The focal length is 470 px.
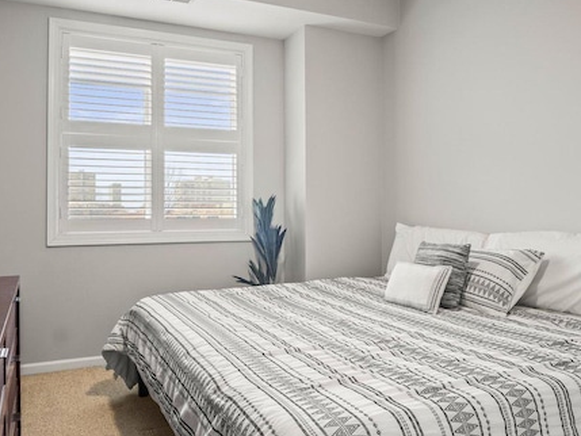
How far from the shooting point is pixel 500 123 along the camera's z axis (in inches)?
124

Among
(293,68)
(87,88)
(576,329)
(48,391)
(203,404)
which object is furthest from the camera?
(293,68)

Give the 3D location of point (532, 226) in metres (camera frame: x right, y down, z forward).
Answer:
(1.42, 0.05, 2.98)

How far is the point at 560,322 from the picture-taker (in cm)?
231

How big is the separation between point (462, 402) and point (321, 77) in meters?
2.90

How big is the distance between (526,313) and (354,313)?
86 centimetres

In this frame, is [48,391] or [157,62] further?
[157,62]

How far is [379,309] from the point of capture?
2.53 m

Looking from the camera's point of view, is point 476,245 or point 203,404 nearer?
point 203,404

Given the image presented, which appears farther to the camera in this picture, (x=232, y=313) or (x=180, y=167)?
(x=180, y=167)

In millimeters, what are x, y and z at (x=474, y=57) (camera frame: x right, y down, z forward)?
(1224, -1085, 3291)

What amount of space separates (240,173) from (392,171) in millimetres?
1266

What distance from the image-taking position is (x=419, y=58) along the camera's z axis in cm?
372

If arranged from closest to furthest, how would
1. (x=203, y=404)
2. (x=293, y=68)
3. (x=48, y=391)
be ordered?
1. (x=203, y=404)
2. (x=48, y=391)
3. (x=293, y=68)

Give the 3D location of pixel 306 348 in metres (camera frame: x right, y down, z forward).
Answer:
(0.06, 0.49, 1.80)

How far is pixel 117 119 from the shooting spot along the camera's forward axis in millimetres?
3365

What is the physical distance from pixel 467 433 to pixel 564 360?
605 mm

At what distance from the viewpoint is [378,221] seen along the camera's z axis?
411cm

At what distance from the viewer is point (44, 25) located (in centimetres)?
306

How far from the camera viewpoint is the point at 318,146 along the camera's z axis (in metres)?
3.78

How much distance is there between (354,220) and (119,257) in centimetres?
192

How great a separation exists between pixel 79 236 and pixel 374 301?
2.08m

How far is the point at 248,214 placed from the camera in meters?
3.88
